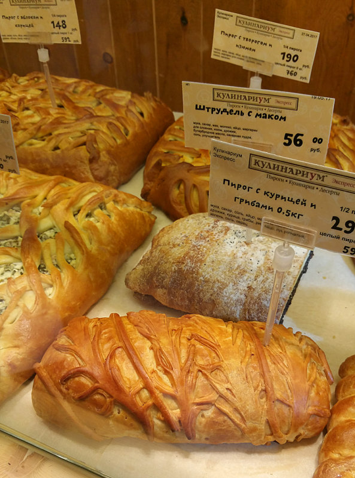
larger camera distance the clear plastic tag holder at <283, 259> or the price tag card at <258, 119>: The price tag card
the braided pastry loaf at <183, 380> camera depth: 18 inches
Euclidean distance the clear plastic tag holder at <283, 259> to the braided pastry loaf at <183, 380>: 4 inches
nearer to lens (the spot at pixel <166, 242> / the spot at pixel <283, 359>): The spot at pixel <283, 359>
camera depth of the spot at pixel <15, 373>: 20 inches
